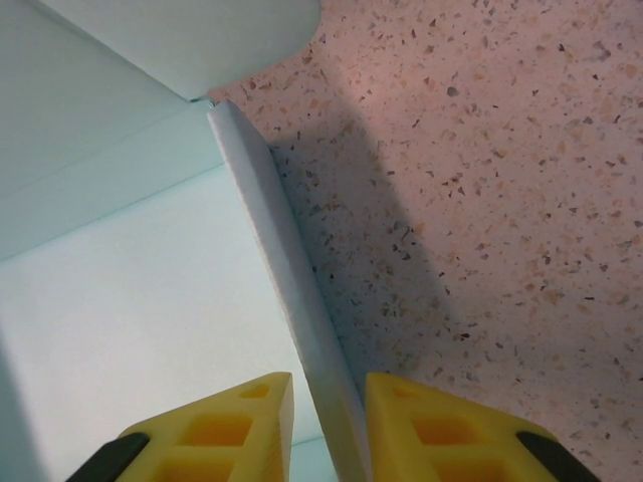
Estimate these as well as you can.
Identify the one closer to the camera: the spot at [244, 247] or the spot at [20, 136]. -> the spot at [20, 136]
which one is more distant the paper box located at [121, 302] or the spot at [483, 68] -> the paper box located at [121, 302]
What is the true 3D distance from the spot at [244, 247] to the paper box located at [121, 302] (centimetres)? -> about 5.2 centimeters
